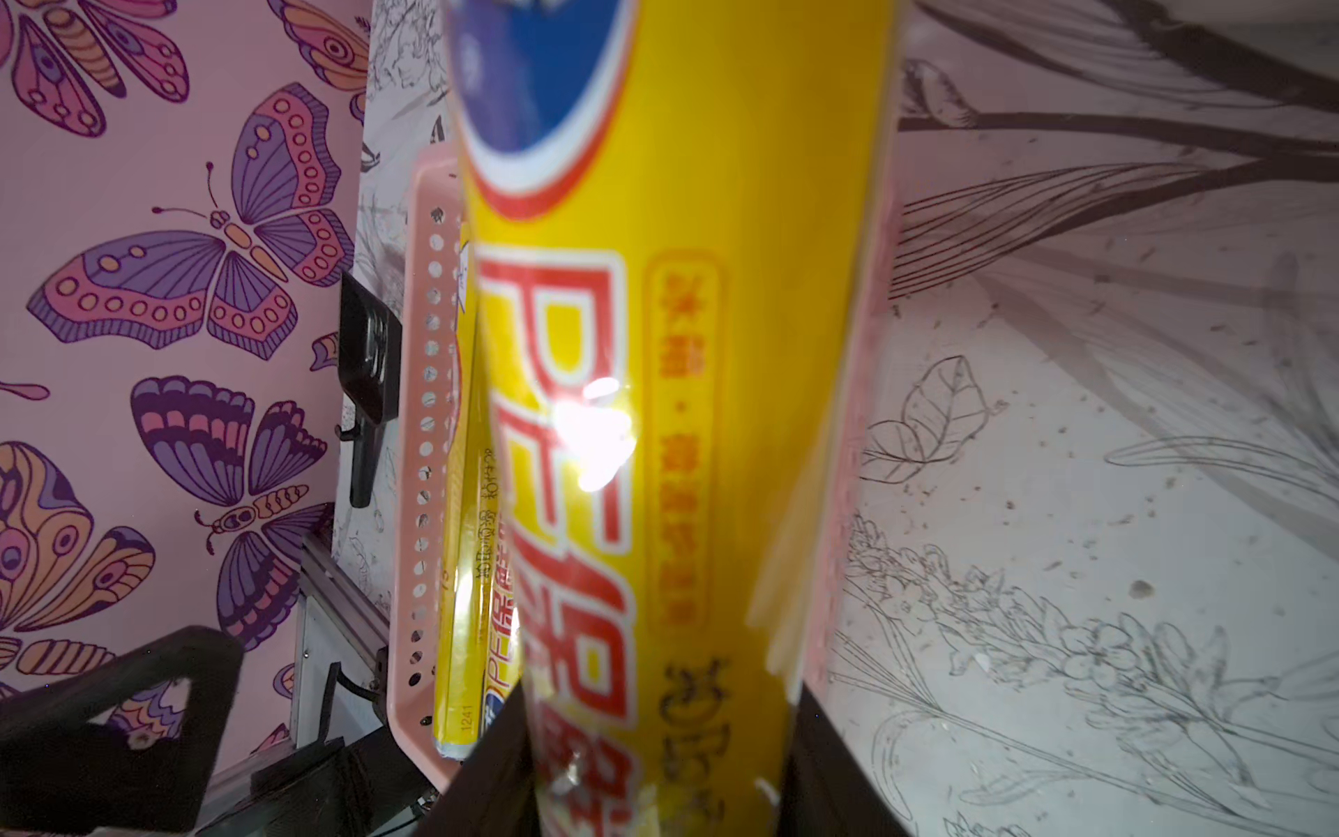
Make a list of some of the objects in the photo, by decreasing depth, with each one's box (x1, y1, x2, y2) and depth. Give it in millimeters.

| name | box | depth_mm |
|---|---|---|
| black plastic clip | [338, 273, 402, 508] | 462 |
| pink plastic basket | [387, 143, 464, 790] | 289 |

